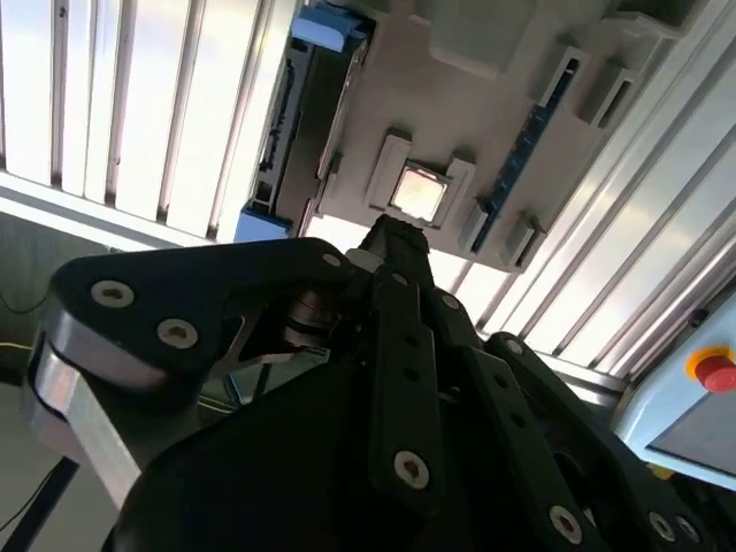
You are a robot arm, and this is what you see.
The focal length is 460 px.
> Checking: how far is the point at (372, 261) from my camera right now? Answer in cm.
13.2
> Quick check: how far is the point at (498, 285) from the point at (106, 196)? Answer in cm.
32.1
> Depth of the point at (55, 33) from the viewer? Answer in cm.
29.1
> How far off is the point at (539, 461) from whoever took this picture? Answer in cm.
7.7
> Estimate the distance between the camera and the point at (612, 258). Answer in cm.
36.3
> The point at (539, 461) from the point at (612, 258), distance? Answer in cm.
33.5
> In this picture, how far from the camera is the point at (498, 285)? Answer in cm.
38.1
